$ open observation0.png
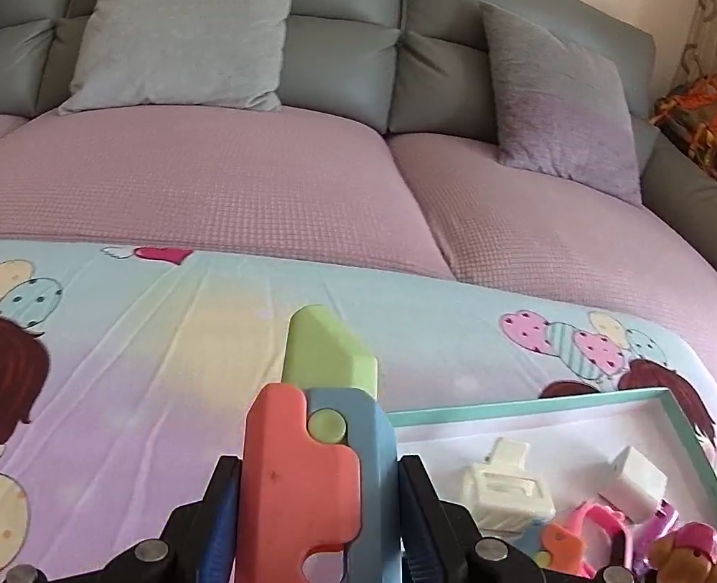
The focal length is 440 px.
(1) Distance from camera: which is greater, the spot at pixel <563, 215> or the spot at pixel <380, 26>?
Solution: The spot at pixel <380, 26>.
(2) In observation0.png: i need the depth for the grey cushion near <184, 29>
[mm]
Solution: 641 millimetres.
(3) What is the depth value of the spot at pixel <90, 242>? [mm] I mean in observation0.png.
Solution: 373 millimetres.
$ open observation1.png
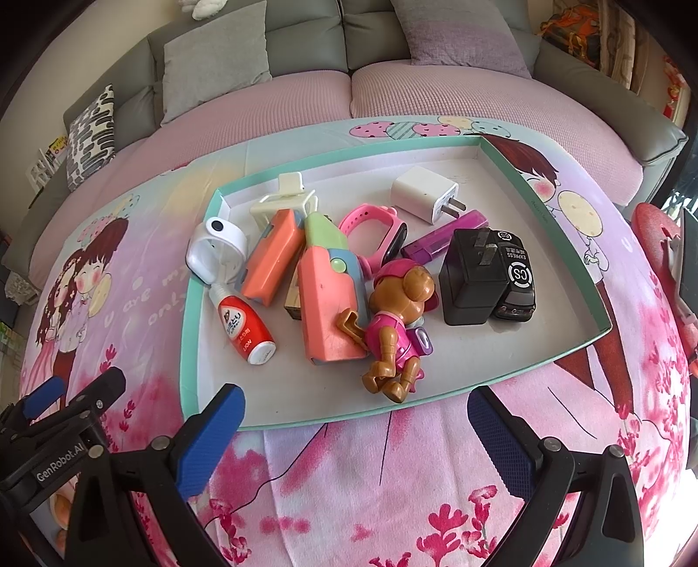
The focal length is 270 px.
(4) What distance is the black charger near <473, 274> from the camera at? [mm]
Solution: 129 millimetres.
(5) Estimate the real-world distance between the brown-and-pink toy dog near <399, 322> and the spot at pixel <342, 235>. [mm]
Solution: 76 millimetres.
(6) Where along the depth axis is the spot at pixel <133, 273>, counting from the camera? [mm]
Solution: 245 millimetres.
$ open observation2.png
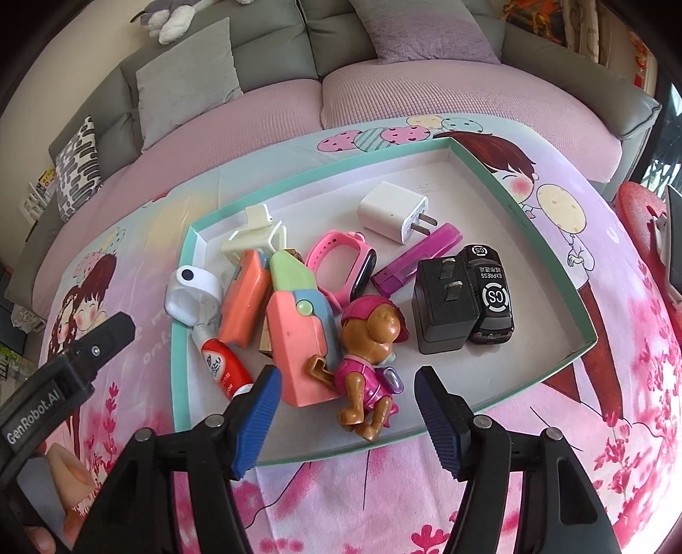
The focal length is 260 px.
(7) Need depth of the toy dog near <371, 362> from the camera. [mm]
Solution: 140 millimetres.
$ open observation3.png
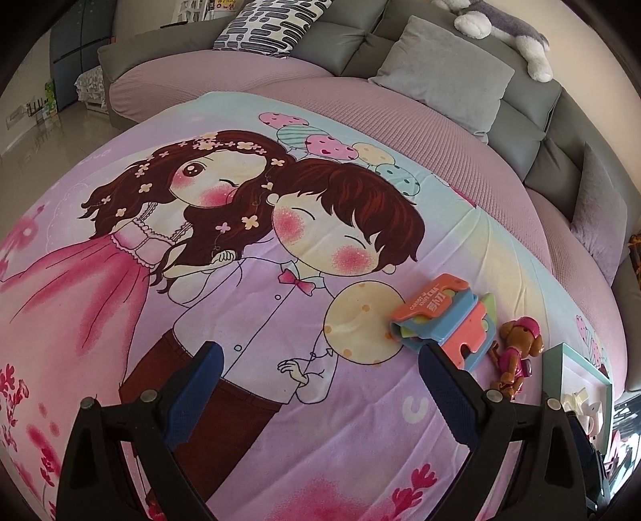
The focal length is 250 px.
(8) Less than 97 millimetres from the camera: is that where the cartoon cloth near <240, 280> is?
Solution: No.
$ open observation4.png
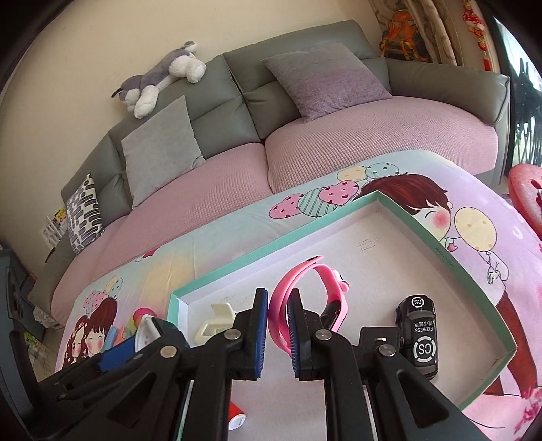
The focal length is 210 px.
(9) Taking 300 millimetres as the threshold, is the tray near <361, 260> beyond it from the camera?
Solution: No.
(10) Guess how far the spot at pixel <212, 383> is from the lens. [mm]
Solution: 51 millimetres.
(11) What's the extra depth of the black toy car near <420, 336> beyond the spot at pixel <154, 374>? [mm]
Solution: 55 millimetres.
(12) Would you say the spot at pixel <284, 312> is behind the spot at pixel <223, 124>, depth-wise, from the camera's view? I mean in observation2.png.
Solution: No.
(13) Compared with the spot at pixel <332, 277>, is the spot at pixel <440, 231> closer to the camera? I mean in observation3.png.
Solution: No.
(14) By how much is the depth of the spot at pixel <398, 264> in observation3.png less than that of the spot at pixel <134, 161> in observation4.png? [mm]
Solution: 542 millimetres.
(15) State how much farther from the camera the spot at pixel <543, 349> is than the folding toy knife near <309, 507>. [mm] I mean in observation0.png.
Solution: 269 millimetres.
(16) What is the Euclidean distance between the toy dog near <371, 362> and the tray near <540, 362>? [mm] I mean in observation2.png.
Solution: 119 millimetres.
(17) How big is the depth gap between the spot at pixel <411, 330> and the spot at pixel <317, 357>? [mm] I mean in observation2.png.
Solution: 31 millimetres.
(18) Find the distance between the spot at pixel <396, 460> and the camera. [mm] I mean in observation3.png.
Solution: 116 millimetres.
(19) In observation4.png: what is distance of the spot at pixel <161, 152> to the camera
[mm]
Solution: 720 millimetres.
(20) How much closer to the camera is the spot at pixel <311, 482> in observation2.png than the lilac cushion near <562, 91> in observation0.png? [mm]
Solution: 648 millimetres.
